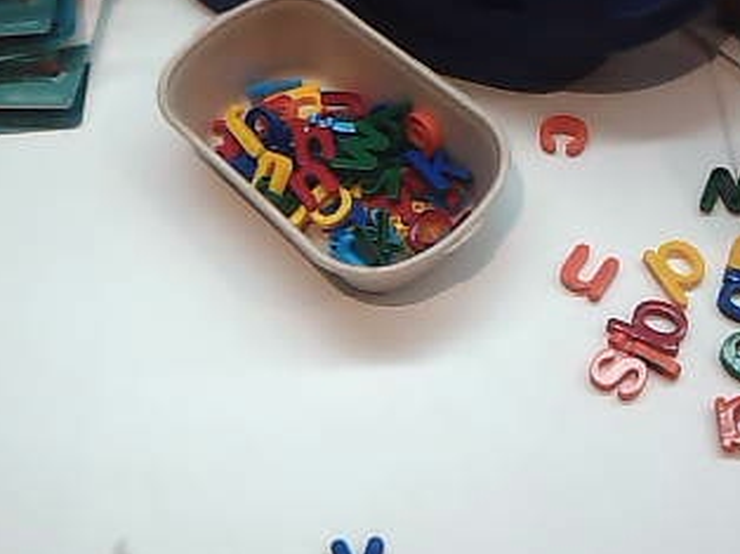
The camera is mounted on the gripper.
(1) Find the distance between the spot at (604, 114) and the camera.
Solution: The spot at (604, 114) appears at a camera distance of 22.7 in.
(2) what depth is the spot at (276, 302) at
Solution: The distance from the camera to the spot at (276, 302) is 21.1 in.
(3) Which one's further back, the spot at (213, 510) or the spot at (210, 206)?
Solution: Comparing the spot at (210, 206) and the spot at (213, 510), the more distant object is the spot at (210, 206).
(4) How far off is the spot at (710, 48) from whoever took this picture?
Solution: From the viewpoint of this photo, the spot at (710, 48) is 23.3 in away.
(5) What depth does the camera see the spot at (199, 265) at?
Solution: Looking through the camera, the spot at (199, 265) is about 21.7 in away.
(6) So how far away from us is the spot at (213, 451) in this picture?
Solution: The camera depth at the spot at (213, 451) is 19.6 in.
